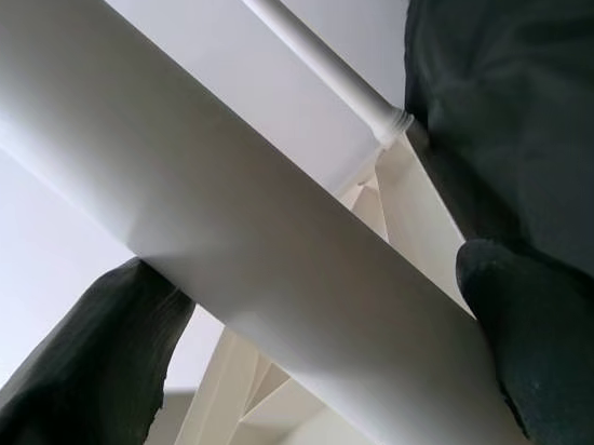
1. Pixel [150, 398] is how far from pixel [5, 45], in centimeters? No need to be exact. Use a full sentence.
Between pixel [5, 45] and pixel [150, 398], the distance is 7 cm.
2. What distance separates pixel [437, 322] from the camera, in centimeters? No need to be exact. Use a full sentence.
In camera coordinates, pixel [437, 322] has a depth of 8 cm.
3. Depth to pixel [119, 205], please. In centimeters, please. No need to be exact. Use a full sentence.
The camera sees pixel [119, 205] at a depth of 8 cm.
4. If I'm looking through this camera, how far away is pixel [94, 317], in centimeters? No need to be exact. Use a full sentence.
Pixel [94, 317] appears at a camera distance of 7 cm.
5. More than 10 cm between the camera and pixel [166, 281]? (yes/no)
No
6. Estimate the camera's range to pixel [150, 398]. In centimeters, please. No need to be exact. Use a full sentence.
The camera is separated from pixel [150, 398] by 7 cm.
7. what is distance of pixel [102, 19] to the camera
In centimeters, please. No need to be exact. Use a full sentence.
In camera coordinates, pixel [102, 19] has a depth of 8 cm.
